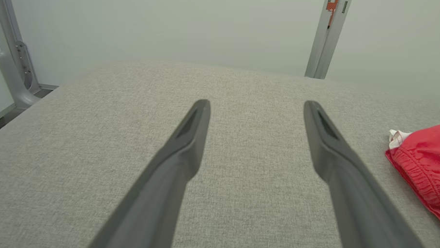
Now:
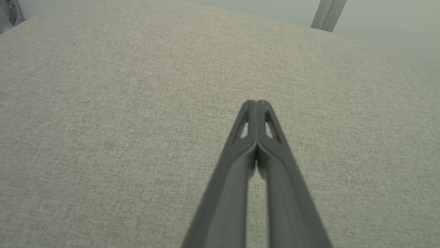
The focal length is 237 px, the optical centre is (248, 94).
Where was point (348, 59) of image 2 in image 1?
[339, 107]
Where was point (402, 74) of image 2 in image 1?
[391, 117]
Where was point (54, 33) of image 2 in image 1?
[78, 106]
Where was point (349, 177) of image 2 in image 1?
hidden
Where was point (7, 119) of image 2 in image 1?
[45, 192]
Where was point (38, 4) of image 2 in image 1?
[53, 69]
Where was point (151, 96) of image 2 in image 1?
hidden
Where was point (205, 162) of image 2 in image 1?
[218, 220]
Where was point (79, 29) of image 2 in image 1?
[100, 101]
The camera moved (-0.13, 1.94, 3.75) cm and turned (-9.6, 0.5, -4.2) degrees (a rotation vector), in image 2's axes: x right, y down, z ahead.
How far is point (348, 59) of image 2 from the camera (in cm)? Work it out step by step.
In image 1: (339, 107)
Lens distortion: small
Corrected for the turn = (339, 107) rotated by (9.6, -0.5, 4.2) degrees = (337, 74)
Disparity in y = 74 − 59 = 15 px
Pixels from centre = 74 − 94 = -20 px
Depth = (focal length × move down − pixels from centre × move ahead) ÷ disparity = (237 × 1.94 − (-20) × 3.75) ÷ 15 = (459.78 − (-75)) ÷ 15 = 534.78 ÷ 15 = 35.7 cm
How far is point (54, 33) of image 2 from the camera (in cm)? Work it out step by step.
In image 1: (78, 106)
Lens distortion: too large to triangulate
Depth by eye ≈ 27.8 cm
